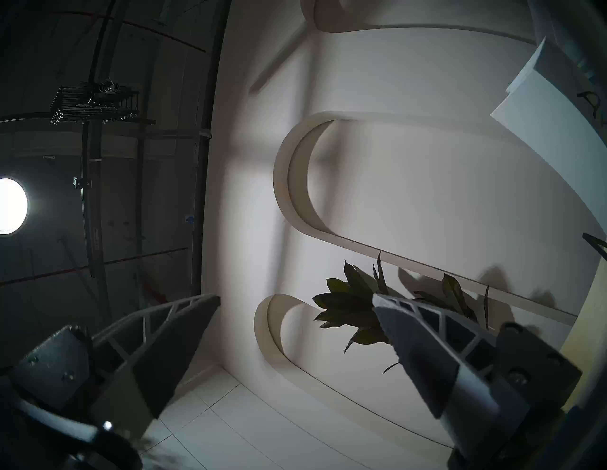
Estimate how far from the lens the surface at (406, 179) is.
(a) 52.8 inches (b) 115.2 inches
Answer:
a
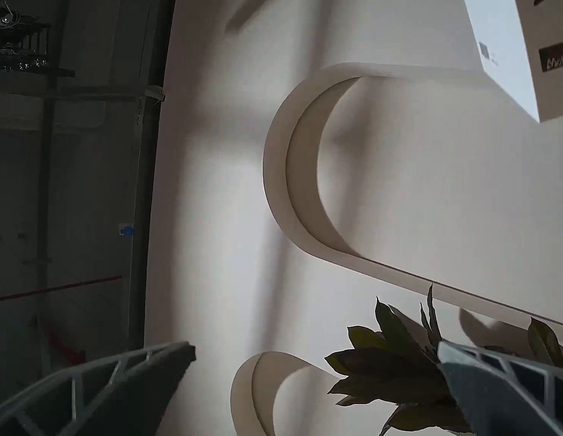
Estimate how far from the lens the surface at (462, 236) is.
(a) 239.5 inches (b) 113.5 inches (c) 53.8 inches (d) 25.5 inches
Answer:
c
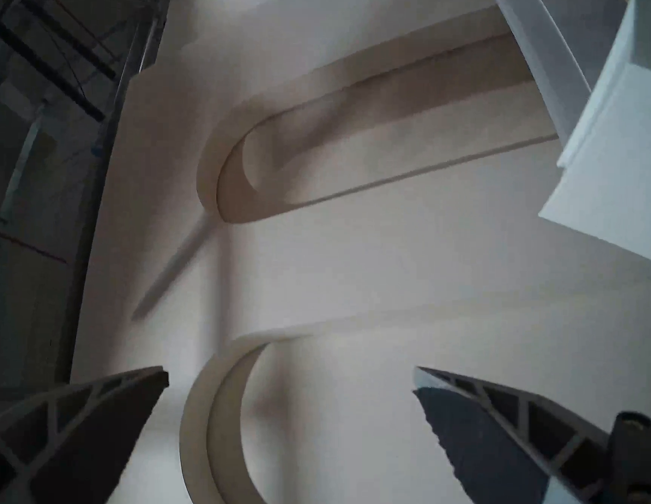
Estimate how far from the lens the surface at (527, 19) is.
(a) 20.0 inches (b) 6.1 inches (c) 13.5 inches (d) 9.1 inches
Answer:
c
